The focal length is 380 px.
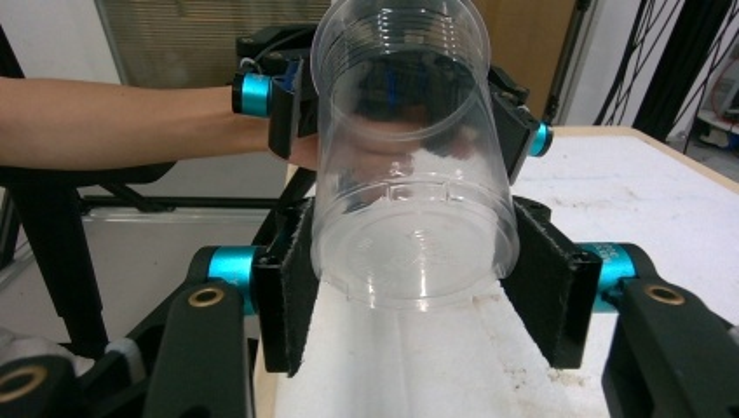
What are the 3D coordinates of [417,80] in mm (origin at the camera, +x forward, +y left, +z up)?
(95, -12, 32)

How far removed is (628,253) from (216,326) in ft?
0.268

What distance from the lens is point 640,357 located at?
61mm

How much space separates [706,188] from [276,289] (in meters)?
0.558

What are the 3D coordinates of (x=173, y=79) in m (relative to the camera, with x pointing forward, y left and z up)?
(2.341, 1.217, 0.803)

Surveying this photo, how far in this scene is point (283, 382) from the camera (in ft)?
0.745

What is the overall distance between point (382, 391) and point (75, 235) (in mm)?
412

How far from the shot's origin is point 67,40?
2.149 m

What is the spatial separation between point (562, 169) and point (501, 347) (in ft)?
1.021

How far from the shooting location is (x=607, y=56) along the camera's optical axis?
1.695 metres

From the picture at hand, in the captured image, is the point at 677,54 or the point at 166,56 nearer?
the point at 677,54

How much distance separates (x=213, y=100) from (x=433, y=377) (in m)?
0.261

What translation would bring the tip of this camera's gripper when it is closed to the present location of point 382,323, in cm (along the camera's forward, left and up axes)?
(15.3, 0.0, -7.4)

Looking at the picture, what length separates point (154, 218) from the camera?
139.1cm

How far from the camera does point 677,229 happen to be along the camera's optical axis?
374 millimetres

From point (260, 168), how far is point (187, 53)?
1.037 m

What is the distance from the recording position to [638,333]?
63 millimetres

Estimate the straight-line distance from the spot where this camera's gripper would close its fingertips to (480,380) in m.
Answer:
0.165

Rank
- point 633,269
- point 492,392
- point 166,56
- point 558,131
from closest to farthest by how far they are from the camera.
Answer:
1. point 633,269
2. point 492,392
3. point 558,131
4. point 166,56

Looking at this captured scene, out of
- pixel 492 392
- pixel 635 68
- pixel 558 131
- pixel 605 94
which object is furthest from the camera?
pixel 605 94

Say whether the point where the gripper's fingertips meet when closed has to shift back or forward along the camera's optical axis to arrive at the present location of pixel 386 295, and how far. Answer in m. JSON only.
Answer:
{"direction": "back", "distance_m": 0.018}

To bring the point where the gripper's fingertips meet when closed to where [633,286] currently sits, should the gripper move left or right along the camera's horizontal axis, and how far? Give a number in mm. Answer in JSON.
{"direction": "right", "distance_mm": 40}

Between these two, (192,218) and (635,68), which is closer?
(635,68)

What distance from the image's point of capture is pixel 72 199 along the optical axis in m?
0.412

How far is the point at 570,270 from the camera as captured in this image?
75 mm

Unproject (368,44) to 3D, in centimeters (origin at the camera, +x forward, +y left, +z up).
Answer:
(10.6, 0.0, 4.6)

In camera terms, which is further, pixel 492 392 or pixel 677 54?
pixel 677 54
